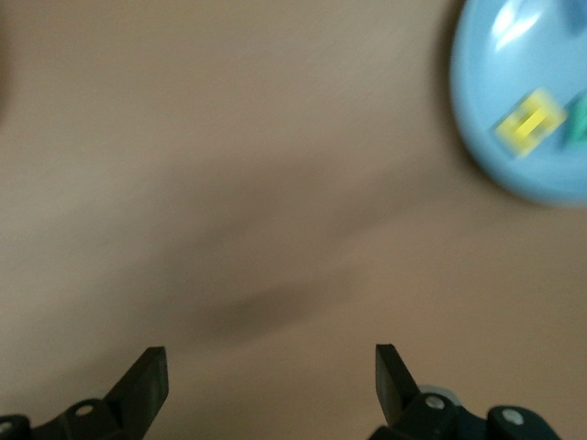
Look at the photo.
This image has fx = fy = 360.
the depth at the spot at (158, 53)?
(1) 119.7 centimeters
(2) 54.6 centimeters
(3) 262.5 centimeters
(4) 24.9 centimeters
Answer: (4)
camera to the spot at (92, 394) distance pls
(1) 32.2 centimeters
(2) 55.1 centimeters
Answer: (1)
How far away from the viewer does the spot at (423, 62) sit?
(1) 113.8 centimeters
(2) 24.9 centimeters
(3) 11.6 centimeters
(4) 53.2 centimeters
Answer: (2)
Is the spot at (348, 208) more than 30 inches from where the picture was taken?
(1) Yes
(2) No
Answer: (2)
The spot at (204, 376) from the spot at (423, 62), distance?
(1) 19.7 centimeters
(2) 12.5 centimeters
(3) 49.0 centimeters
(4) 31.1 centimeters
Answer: (4)
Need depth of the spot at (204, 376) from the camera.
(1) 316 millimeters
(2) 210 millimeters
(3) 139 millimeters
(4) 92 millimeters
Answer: (1)
